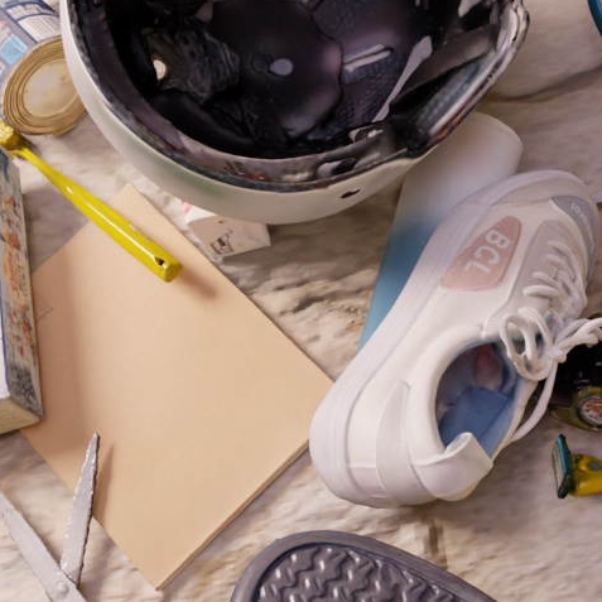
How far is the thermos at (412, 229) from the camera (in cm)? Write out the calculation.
Edges: (524, 151), (359, 341)
True span across the line of sight ≈ 14.0 cm
Span in pixels = √((524 − 359)² + (341 − 151)²) = 252 px
Focal length ≈ 1160 px
Distance = focal length × true span / span in pixels = 1160 × 14.0 / 252 = 64.4 cm
